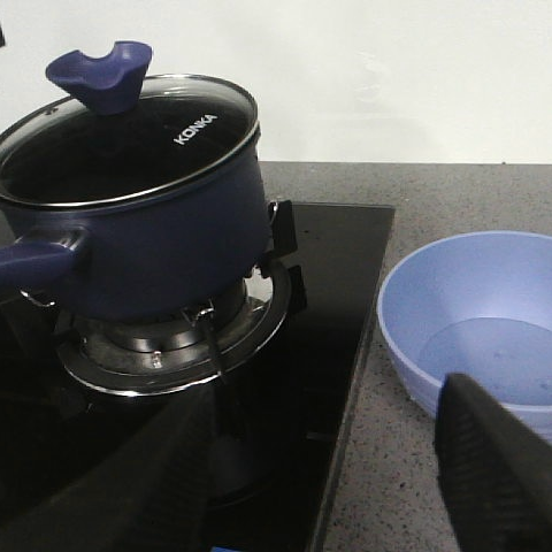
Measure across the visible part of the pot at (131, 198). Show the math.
Physical size ~ 17.1 cm
Edges: (106, 318), (137, 43)
Apparent size = sqrt((137 - 106)**2 + (318 - 43)**2) = 277 px
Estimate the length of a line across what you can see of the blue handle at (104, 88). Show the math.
Physical size ~ 3.3 cm
Edges: (98, 58), (110, 113)
Apparent size = sqrt((110 - 98)**2 + (113 - 58)**2) = 56 px
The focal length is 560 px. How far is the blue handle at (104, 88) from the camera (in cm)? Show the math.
Distance from the camera = focal length * physical size / apparent size = 560 * 3.3 / 56 = 33.0 cm
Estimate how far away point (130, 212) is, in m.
0.30
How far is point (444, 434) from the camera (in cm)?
11.0
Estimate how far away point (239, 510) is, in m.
0.31
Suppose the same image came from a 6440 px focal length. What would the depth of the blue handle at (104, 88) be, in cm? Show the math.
Distance from the camera = focal length * physical size / apparent size = 6440 * 3.3 / 56 = 379.5 cm
